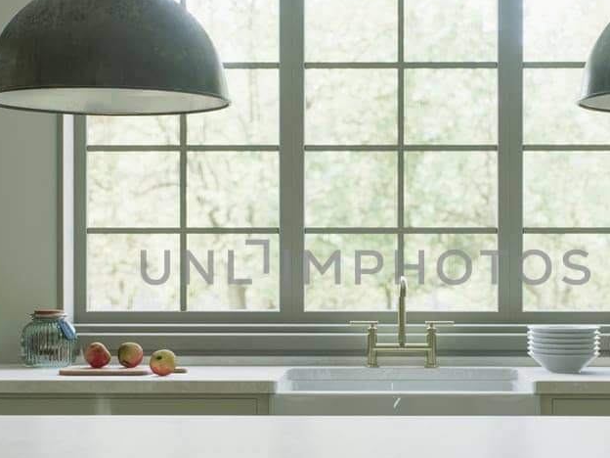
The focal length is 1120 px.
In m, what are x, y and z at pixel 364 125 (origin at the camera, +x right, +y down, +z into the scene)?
(0.24, -0.41, 4.54)

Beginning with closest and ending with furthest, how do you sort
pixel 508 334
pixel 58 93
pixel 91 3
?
1. pixel 91 3
2. pixel 58 93
3. pixel 508 334

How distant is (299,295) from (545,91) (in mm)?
1278

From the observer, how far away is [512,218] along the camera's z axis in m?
4.44

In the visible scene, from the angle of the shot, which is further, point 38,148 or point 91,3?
point 38,148

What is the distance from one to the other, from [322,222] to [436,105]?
0.66 m

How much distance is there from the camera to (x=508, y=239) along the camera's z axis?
444 cm

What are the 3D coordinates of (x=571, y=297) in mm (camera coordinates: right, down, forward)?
(1071, 273, 4465)

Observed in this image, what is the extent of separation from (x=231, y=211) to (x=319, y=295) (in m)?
0.49

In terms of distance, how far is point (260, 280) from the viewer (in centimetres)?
454

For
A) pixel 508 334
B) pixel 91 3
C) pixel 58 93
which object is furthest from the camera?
pixel 508 334

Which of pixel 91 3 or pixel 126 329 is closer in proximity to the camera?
pixel 91 3

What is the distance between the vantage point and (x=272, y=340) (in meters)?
4.42

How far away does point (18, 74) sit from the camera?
1.99m

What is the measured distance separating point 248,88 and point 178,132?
1.10ft

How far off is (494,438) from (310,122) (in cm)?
227

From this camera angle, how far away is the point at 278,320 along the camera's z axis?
450cm

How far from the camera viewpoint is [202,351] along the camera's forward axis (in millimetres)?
4431

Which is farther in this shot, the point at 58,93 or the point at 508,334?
the point at 508,334

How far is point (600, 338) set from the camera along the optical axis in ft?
14.2

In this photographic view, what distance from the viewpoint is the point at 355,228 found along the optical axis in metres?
4.51

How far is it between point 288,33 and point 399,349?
1.34 meters

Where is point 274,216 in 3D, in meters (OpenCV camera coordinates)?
(-0.12, -0.05, 4.54)
